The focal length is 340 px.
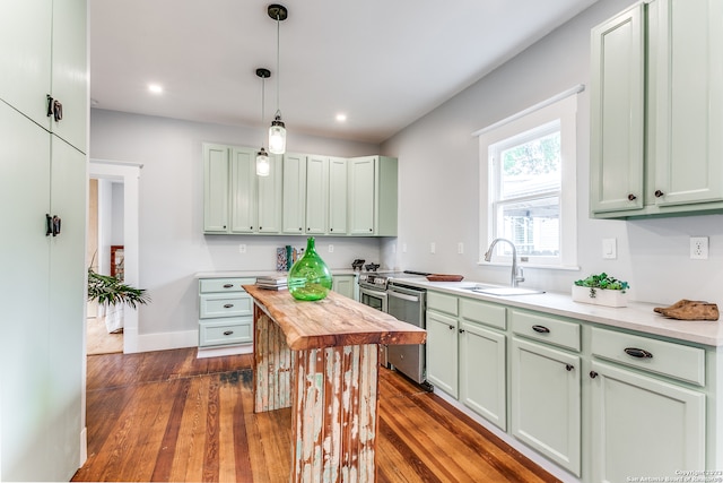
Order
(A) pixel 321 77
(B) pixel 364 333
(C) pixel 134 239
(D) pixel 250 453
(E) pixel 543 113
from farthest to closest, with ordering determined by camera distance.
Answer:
(C) pixel 134 239 → (A) pixel 321 77 → (E) pixel 543 113 → (D) pixel 250 453 → (B) pixel 364 333

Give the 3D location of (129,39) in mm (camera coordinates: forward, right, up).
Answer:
(2570, -1744, 1519)

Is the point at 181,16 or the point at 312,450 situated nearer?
the point at 312,450

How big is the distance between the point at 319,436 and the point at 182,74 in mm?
3212

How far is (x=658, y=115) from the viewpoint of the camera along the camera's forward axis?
5.26 feet

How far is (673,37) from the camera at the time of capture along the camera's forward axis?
154 cm

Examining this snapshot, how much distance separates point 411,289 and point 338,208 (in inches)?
73.8

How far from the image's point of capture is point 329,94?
138 inches

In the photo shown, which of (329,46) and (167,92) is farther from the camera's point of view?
(167,92)

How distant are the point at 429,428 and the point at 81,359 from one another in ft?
7.13

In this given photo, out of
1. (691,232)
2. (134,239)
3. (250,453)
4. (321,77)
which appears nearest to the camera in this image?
(691,232)

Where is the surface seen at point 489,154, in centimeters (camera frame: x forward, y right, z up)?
(308, 115, 78)

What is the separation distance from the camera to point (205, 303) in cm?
381

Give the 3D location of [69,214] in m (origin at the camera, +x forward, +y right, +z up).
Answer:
(1.74, -1.49, 0.14)

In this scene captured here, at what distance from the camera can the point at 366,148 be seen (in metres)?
5.19

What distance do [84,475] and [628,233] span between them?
331 cm

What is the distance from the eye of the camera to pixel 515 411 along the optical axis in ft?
6.66

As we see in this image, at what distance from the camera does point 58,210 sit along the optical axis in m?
1.62

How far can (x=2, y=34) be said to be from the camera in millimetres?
1197

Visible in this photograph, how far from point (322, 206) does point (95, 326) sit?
391 cm

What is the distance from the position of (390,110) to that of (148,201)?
305 cm

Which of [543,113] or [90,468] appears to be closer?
[90,468]

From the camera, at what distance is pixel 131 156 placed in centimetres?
402
